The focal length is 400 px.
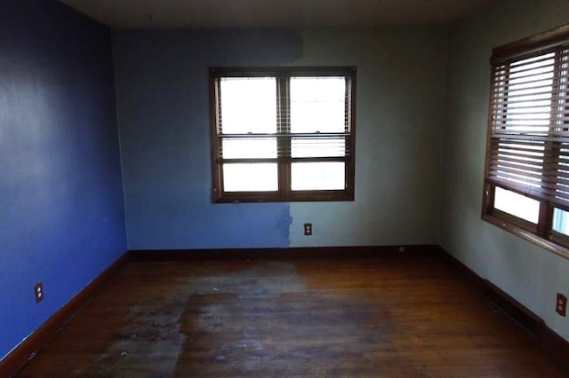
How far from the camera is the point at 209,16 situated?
3420 millimetres

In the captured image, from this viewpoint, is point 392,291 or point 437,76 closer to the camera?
point 392,291

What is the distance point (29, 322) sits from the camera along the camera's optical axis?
2551 millimetres

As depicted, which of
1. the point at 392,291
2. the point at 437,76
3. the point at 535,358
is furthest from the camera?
the point at 437,76

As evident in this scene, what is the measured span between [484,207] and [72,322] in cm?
340

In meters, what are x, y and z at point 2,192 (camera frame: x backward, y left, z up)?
(-2.32, 1.65, -0.02)

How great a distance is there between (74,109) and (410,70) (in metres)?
3.13

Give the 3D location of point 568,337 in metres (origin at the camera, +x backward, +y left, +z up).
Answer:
(-2.36, -1.69, -0.89)

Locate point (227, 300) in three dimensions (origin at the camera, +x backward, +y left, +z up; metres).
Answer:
(-3.30, 0.48, -0.93)

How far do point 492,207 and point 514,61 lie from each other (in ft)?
3.76

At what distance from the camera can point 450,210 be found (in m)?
4.00

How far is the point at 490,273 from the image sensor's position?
3.24m

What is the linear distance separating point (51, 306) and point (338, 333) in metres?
2.03

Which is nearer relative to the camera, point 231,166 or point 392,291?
point 392,291

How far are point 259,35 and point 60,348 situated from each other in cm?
314

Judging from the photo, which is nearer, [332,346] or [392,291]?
[332,346]

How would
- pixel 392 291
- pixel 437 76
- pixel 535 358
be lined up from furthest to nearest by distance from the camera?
pixel 437 76, pixel 392 291, pixel 535 358

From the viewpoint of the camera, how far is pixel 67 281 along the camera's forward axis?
9.89ft

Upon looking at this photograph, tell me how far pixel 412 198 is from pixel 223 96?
2.25m

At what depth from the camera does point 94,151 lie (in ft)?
11.5

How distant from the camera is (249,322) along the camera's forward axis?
293 centimetres

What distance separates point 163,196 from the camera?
13.7ft

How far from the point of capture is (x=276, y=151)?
4.11 meters
